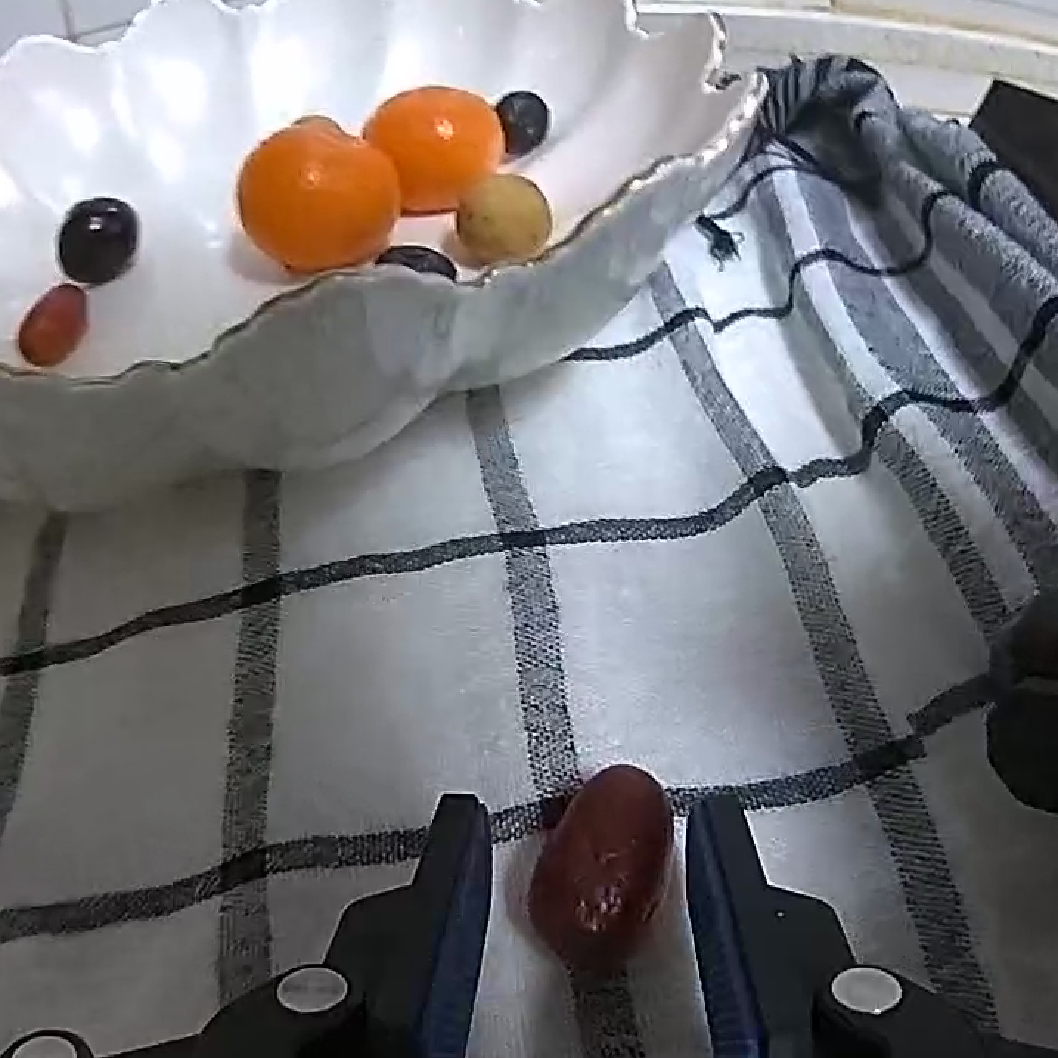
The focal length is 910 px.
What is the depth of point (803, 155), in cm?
28.1
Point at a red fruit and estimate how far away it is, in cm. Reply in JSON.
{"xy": [602, 887], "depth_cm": 12.5}
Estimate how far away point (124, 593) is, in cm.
17.3
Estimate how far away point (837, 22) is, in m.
0.343
